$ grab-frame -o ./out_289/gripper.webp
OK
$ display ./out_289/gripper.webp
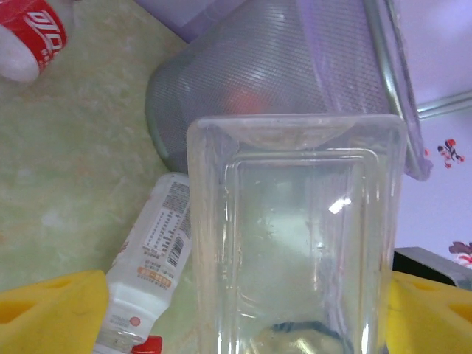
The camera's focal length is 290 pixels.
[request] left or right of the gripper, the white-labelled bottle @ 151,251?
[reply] Left, judging by the image.
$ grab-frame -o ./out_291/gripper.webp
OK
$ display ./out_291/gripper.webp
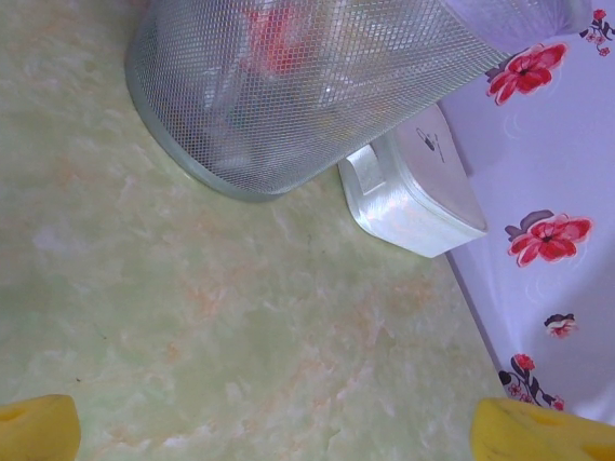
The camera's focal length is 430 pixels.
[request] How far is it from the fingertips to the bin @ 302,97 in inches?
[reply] I'd put it at 10.4 inches.
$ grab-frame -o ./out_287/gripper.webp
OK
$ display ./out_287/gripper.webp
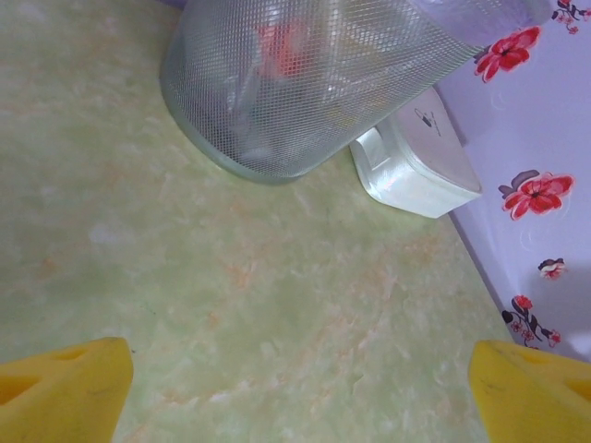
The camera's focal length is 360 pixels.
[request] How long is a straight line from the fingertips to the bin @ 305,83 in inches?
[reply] About 10.0 inches.
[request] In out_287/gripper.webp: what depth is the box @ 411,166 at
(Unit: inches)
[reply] Estimated at 19.3 inches.
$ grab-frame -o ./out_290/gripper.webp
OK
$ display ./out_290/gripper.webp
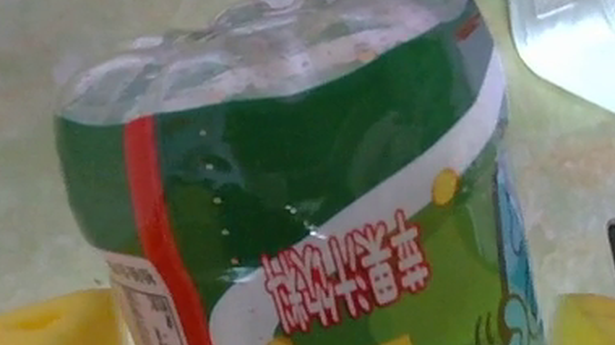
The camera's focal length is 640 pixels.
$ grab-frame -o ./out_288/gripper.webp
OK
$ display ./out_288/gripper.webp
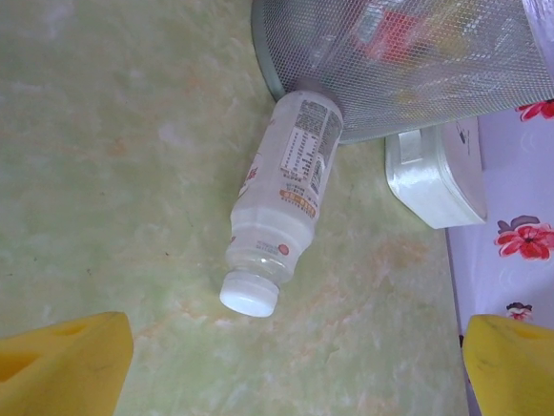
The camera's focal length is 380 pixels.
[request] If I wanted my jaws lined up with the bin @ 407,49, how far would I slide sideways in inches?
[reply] Approximately 3.5 inches right.
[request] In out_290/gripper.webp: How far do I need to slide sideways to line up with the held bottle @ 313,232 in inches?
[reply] Should be 0.1 inches left.
